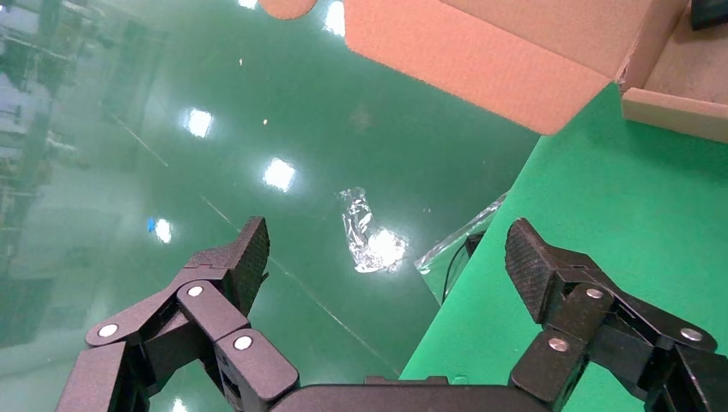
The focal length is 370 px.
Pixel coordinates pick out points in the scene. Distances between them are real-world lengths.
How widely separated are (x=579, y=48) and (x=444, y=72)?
0.074 meters

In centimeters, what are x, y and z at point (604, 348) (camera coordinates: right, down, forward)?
(6.7, 3.9, 10.3)

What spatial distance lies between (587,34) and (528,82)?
0.128ft

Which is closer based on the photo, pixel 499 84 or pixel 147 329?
pixel 147 329

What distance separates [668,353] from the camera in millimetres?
90

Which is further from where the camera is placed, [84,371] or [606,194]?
[606,194]

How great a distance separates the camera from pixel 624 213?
0.810 feet

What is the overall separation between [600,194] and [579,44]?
107mm

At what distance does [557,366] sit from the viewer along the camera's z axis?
0.255 ft

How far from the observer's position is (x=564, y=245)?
26.7 centimetres

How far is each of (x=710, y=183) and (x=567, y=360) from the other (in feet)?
0.730

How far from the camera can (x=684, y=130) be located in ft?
0.731

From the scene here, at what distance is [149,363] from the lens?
3.79 inches

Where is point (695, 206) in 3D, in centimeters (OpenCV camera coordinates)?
(20.1, -0.3, 22.5)

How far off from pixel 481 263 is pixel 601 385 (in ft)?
0.371

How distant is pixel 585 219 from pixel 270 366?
25.4 centimetres

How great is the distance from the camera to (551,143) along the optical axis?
0.277 m

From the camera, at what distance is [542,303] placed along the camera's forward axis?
4.90 inches

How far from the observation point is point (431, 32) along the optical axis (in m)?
0.199

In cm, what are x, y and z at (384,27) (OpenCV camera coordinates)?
(1.0, -9.7, 19.7)

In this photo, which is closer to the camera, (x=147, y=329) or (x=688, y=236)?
(x=147, y=329)
